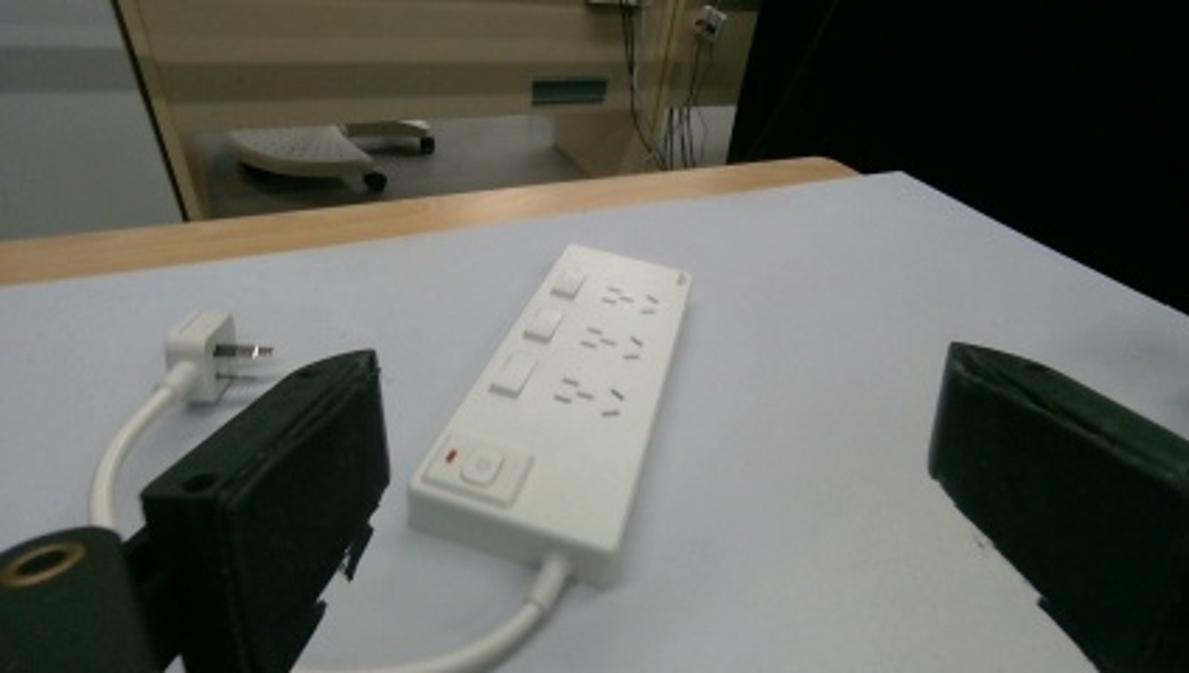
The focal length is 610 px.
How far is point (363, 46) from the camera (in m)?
1.29
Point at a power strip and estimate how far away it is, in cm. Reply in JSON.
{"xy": [567, 391], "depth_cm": 29.1}
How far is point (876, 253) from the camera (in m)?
0.50
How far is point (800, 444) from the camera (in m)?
0.32
